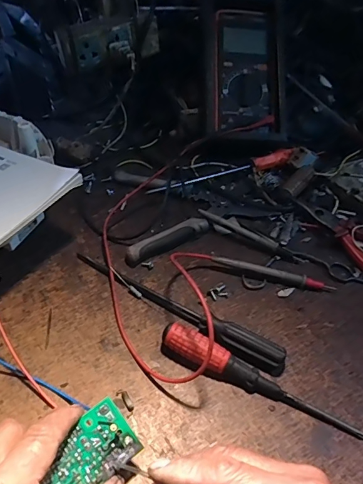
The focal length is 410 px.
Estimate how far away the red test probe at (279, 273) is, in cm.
41.4
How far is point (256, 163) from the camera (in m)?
0.505
